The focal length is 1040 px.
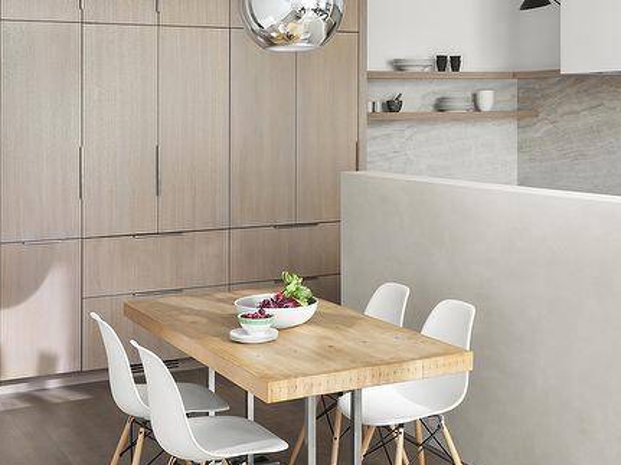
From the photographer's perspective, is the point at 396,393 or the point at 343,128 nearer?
the point at 396,393

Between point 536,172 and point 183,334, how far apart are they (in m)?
4.31

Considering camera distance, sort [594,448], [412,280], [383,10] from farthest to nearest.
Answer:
[383,10]
[412,280]
[594,448]

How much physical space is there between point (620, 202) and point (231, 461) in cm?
177

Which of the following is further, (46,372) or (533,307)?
(46,372)

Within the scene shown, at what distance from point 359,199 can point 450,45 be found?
260 centimetres

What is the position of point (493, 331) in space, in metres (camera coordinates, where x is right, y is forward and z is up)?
(0.74, 4.16, -0.40)

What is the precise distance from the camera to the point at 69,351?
19.5 ft

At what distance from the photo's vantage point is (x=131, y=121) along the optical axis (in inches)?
234

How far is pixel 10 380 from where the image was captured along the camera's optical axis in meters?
5.88

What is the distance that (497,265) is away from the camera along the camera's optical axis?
4127 mm

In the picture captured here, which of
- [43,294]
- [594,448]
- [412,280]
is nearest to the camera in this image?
[594,448]

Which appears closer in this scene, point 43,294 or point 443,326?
point 443,326

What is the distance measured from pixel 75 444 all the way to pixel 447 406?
1993 mm

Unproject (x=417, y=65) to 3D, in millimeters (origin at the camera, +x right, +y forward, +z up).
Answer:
(727, 7053, 1141)

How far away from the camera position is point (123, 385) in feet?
12.4

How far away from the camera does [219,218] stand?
6.20m

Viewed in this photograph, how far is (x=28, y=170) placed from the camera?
5.73m

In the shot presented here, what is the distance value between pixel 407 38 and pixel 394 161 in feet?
2.84

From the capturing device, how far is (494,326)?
13.6ft

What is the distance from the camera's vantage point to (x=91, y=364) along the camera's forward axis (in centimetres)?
602

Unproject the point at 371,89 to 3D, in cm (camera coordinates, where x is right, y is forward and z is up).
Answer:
(42, 712, 98)

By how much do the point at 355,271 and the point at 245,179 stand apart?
1.30 m
